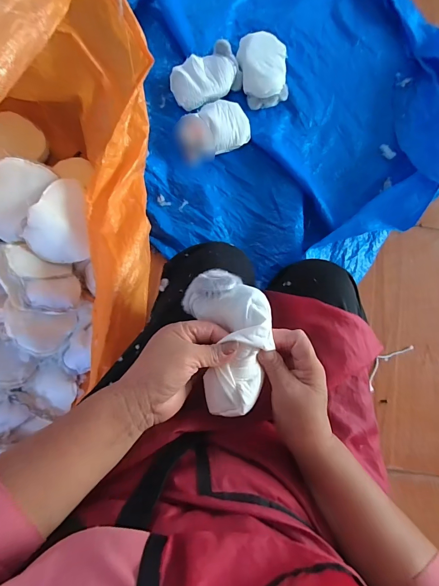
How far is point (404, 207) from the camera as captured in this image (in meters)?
0.76

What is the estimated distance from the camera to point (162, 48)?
0.89 meters

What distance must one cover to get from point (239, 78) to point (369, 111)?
1.178 feet

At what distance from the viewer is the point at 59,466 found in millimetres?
282

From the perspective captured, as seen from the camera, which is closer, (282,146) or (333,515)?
(333,515)

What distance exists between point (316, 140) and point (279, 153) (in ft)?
0.40

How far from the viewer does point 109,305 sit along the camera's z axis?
594 millimetres

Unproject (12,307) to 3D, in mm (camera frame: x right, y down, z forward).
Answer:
(-399, 28, 640)

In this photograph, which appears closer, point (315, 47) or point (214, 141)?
point (214, 141)

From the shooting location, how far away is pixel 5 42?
15.37 inches

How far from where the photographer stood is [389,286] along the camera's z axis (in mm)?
825

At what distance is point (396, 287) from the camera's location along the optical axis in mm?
824

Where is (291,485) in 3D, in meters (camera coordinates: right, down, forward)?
(0.074, 0.200, 0.343)

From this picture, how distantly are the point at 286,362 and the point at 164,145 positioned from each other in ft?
2.30

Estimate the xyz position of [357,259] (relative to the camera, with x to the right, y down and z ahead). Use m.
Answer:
(0.324, -0.079, 0.779)

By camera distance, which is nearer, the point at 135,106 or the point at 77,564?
the point at 77,564

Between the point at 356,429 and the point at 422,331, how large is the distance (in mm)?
532

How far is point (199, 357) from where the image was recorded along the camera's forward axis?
321 mm

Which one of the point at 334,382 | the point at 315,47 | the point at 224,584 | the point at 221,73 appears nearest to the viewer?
the point at 224,584

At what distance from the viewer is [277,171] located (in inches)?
32.86

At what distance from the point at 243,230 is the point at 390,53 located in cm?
63.5

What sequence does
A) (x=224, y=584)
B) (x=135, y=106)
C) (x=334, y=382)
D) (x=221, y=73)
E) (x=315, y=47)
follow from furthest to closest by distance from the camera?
(x=315, y=47) > (x=221, y=73) > (x=135, y=106) > (x=334, y=382) > (x=224, y=584)

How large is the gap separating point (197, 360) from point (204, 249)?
0.21 metres
